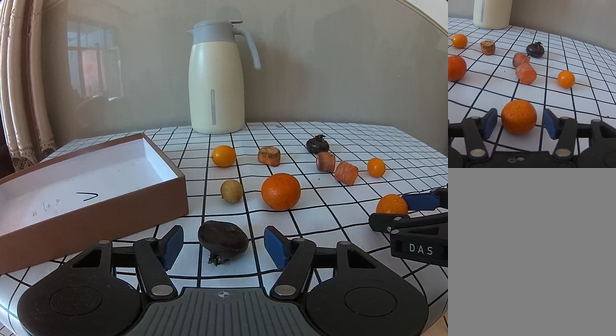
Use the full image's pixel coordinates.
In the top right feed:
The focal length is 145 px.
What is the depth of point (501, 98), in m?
0.208
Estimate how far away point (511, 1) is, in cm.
45.7
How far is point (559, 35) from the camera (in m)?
0.565
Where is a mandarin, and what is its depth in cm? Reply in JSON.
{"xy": [518, 117], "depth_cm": 14.4}
